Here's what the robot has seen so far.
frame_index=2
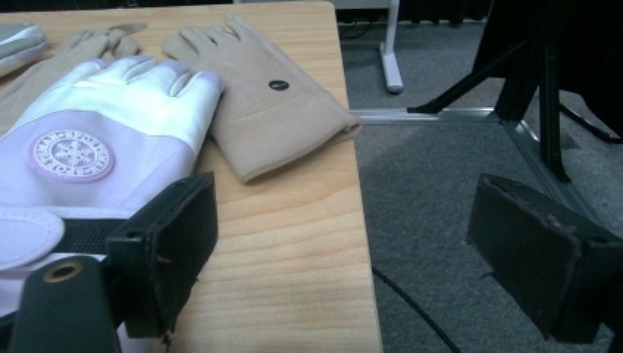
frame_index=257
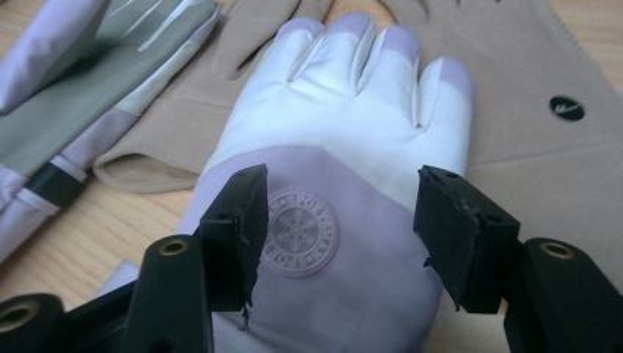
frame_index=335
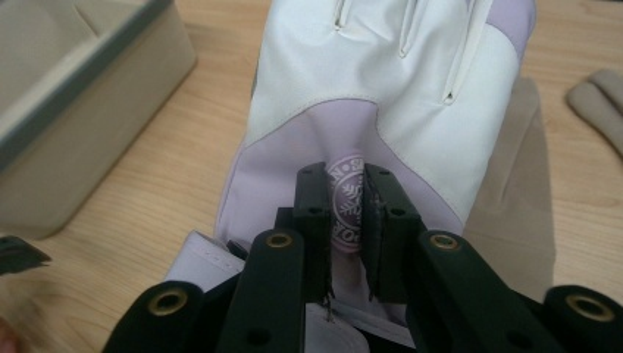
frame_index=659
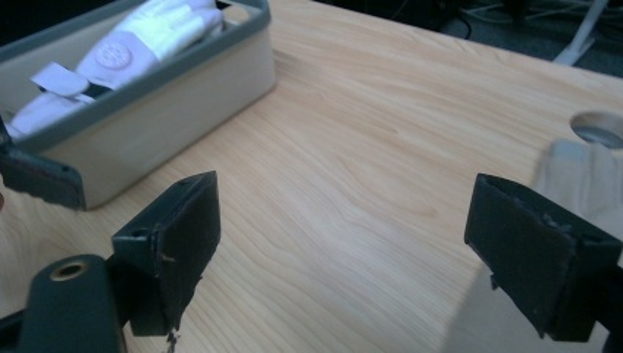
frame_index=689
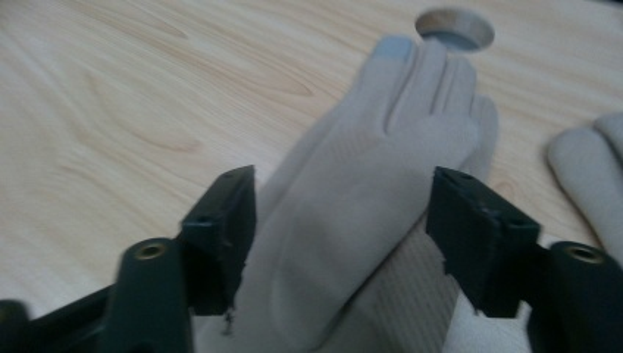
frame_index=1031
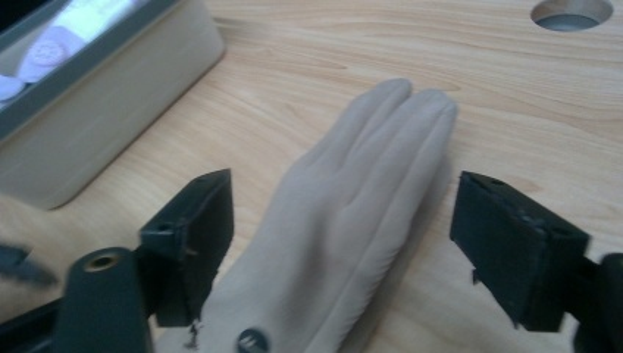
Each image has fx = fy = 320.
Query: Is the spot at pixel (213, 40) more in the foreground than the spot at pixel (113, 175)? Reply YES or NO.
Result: NO
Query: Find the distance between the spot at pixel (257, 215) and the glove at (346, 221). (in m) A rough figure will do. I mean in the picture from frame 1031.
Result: Straight line: 0.08 meters.
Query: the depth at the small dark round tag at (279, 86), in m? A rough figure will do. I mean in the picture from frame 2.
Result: Close to 0.23 meters.
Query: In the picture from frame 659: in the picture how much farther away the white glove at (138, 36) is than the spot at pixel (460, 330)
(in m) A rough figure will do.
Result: It's 0.13 meters deeper.
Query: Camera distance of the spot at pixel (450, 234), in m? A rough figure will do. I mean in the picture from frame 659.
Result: Somewhere near 0.23 meters.
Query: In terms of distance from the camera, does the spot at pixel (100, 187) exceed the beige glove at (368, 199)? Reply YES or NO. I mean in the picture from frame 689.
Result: YES
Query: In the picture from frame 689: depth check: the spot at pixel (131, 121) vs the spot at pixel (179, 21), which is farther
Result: the spot at pixel (179, 21)
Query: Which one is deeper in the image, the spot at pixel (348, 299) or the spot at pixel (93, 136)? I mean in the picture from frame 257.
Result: The spot at pixel (93, 136) is deeper.
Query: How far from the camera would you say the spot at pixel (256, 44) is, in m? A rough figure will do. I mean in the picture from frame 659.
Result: I'd say 0.32 meters.
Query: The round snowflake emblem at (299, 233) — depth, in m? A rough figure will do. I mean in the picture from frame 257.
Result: Close to 0.10 meters.
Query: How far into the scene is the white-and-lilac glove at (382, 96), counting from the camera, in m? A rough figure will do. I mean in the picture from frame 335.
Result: Close to 0.12 meters.
